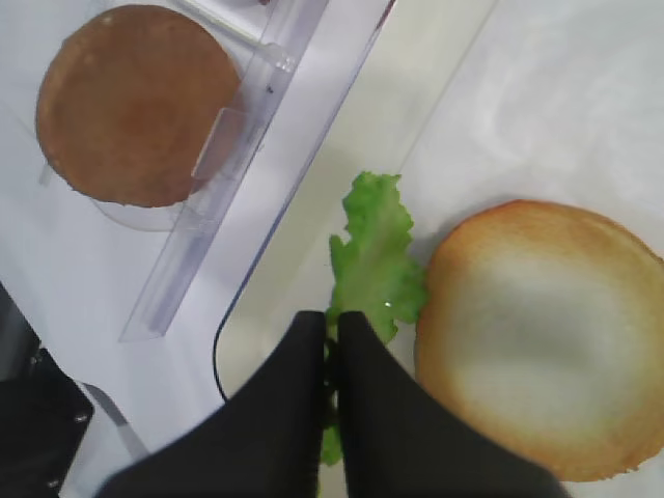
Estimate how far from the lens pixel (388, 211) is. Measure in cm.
16 centimeters
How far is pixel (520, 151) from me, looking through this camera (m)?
0.20 meters
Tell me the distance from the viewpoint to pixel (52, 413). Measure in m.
0.39 meters
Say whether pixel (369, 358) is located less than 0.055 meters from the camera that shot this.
nope
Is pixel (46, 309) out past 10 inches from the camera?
yep
